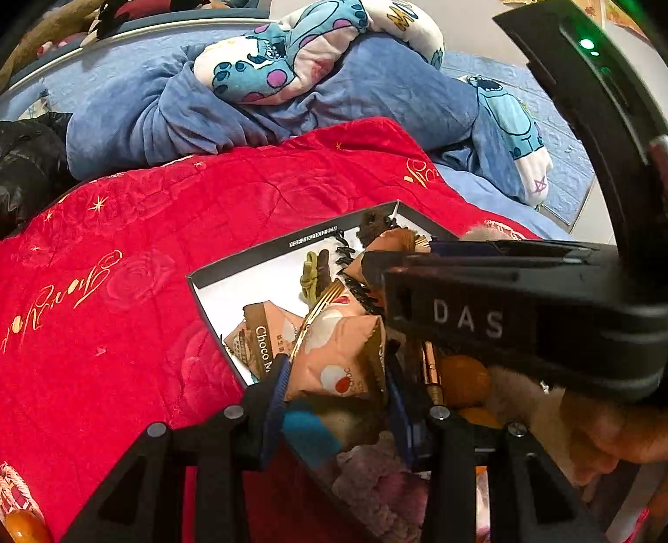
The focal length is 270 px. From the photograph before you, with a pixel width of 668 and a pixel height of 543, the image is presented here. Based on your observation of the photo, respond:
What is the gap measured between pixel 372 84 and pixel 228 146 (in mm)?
291

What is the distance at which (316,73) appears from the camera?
423mm

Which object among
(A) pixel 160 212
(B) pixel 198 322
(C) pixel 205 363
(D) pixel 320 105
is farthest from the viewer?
(D) pixel 320 105

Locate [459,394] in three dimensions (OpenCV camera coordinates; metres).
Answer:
(0.065, 0.063, 0.117)

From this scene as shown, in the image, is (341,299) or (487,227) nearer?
(341,299)

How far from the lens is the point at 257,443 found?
0.063 m

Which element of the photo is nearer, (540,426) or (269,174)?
(540,426)

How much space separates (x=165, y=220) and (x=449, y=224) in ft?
1.079

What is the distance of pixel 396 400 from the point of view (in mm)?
81

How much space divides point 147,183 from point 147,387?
304 millimetres

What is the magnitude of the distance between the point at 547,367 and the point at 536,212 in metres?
0.608

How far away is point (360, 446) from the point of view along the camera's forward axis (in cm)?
9.5

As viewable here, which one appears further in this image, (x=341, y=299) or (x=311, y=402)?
(x=341, y=299)

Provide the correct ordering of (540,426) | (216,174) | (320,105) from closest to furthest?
1. (540,426)
2. (216,174)
3. (320,105)

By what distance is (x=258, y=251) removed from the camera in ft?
0.606

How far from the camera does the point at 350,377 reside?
9.8cm

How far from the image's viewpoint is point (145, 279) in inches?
7.66

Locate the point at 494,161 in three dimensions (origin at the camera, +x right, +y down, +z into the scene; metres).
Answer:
(0.350, -0.249, 0.478)

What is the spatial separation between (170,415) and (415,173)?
433 millimetres

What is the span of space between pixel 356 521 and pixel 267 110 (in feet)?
1.948

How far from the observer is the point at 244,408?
7.5 centimetres

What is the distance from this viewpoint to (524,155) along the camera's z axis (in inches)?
16.86

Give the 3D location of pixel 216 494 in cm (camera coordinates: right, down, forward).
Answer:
(-2.7, 4.9, 4.0)
